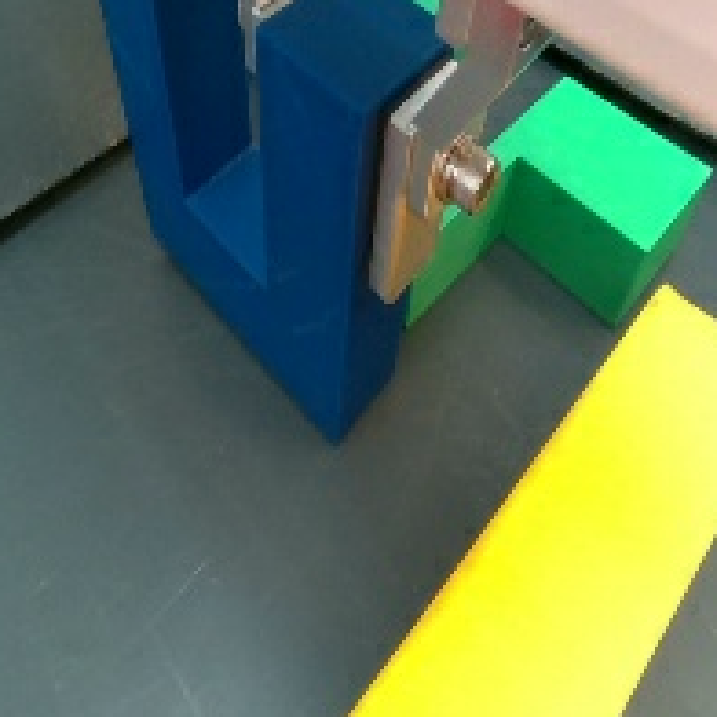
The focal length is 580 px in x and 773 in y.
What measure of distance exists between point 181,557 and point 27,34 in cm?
17.4

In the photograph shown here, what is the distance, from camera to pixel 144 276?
21.7cm

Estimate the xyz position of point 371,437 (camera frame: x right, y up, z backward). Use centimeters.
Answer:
(0.4, -1.9, -18.9)

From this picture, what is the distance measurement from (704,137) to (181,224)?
0.224m

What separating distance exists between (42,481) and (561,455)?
155 millimetres

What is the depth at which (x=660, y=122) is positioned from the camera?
267 mm

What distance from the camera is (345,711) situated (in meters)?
0.152

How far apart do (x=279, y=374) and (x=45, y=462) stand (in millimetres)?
80

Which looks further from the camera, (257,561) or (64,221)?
(64,221)

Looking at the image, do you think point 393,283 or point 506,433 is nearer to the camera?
point 393,283

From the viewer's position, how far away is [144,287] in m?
0.215

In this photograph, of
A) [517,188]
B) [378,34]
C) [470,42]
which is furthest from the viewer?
[517,188]

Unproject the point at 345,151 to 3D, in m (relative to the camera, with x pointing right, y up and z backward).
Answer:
(-0.003, 0.033, -0.122)

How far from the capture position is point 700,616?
16.8cm

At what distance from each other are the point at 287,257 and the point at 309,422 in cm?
4.8

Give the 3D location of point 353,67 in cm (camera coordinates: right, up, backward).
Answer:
(-0.1, 4.6, -11.9)

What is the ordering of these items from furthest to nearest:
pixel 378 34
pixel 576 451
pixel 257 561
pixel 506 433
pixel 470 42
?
pixel 506 433 > pixel 257 561 > pixel 576 451 > pixel 378 34 > pixel 470 42

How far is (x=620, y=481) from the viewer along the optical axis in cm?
14.4

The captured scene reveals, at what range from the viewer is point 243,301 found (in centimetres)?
19.5

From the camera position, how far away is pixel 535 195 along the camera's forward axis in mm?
212

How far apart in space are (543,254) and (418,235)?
9.8cm

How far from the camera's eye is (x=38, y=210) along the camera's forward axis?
0.760 ft

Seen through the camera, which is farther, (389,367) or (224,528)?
(389,367)
